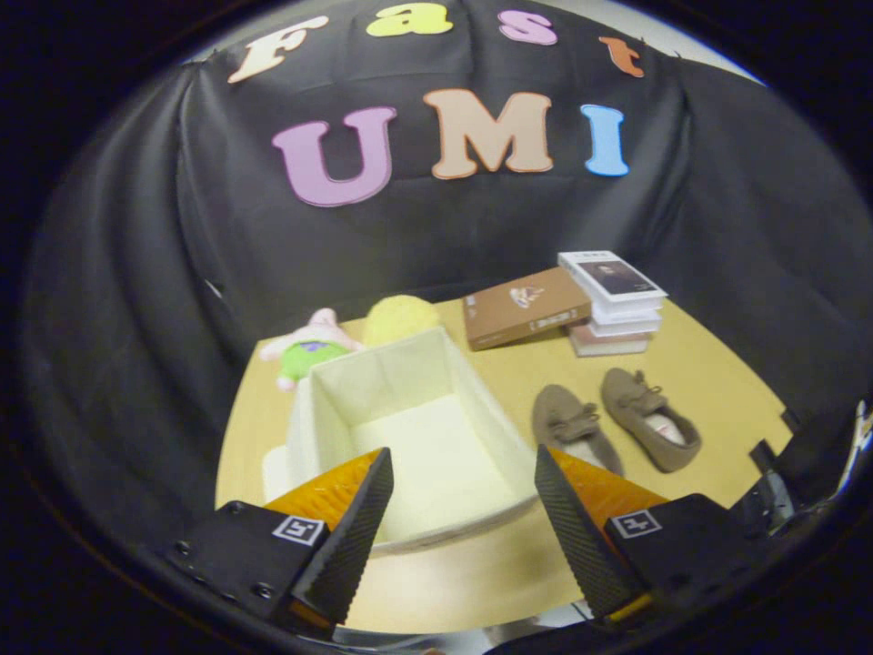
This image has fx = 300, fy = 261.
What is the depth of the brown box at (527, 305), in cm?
64.1
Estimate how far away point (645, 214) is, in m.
0.845
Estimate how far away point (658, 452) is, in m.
0.328
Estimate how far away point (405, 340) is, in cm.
40.3
